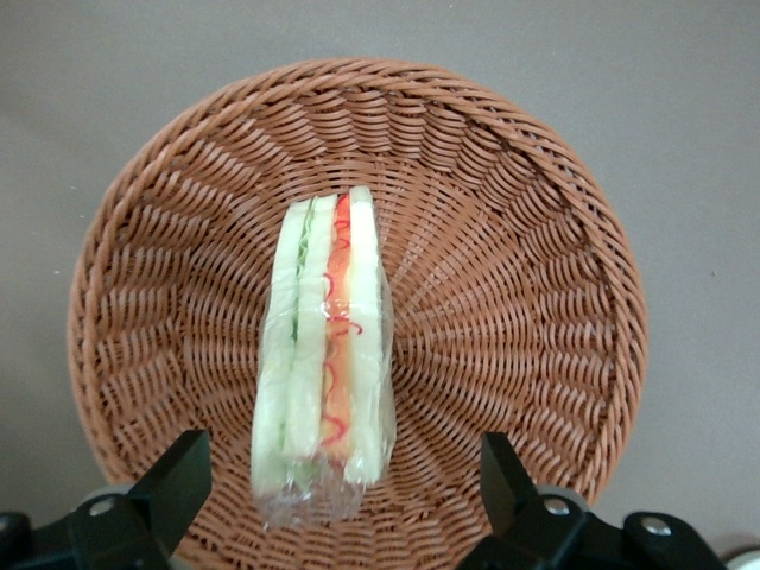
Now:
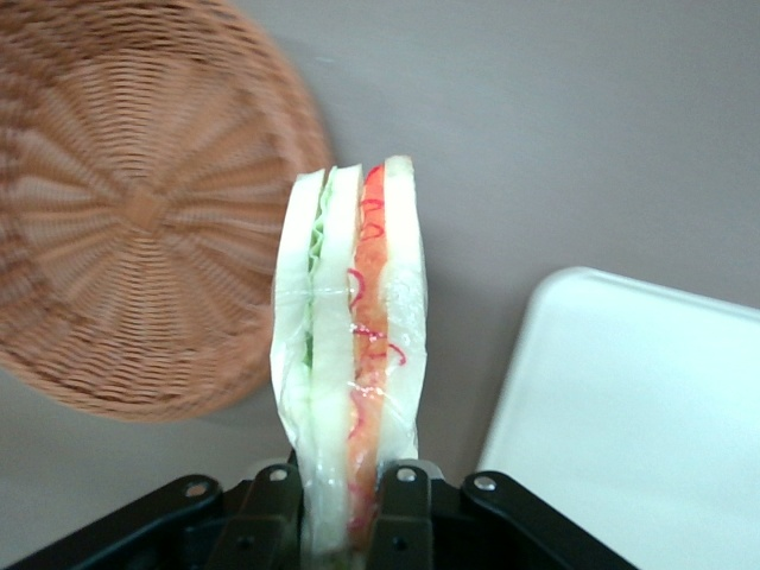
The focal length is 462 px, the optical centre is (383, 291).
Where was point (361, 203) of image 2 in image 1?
moved
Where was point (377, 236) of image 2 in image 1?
moved
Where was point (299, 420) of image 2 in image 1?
moved
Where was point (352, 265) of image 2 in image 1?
moved
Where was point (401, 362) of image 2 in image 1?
moved
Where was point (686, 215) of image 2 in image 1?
out of view
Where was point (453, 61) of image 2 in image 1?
[743, 308]
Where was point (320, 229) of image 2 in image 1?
moved
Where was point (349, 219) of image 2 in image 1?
moved
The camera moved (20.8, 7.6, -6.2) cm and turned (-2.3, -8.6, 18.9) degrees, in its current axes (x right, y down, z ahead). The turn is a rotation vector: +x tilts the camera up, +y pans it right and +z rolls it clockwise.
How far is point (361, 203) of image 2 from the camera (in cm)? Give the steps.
Match in image 1: it moved, so can't triangulate
Estimated depth ≈ 17.1 cm
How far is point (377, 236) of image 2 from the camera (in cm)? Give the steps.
Match in image 1: it moved, so can't triangulate
Estimated depth ≈ 15.8 cm
